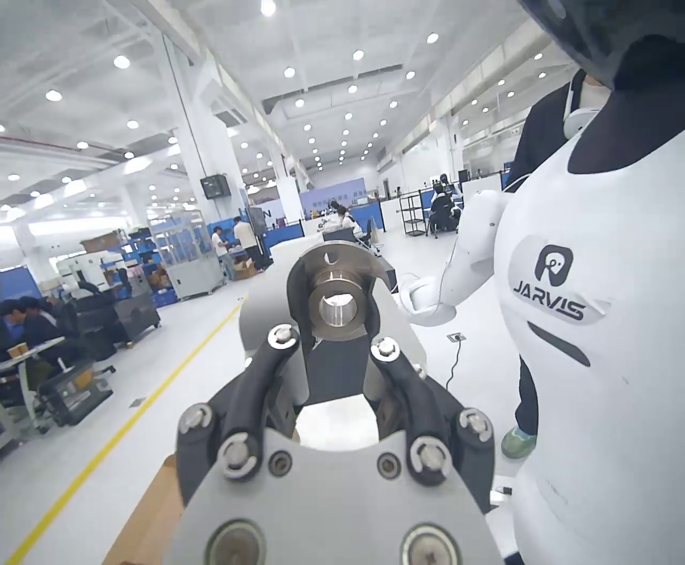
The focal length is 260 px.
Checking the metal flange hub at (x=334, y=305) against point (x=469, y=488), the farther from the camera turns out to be the metal flange hub at (x=334, y=305).
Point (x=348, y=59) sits five hundred thirty-nine centimetres from the camera.
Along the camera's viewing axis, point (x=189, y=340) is three hundred fifty-one centimetres out.
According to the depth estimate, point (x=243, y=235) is six hundred nineteen centimetres from the camera.
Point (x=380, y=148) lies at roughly seven hundred seventy centimetres from the camera.
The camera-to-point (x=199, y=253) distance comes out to five hundred eighty-nine centimetres.
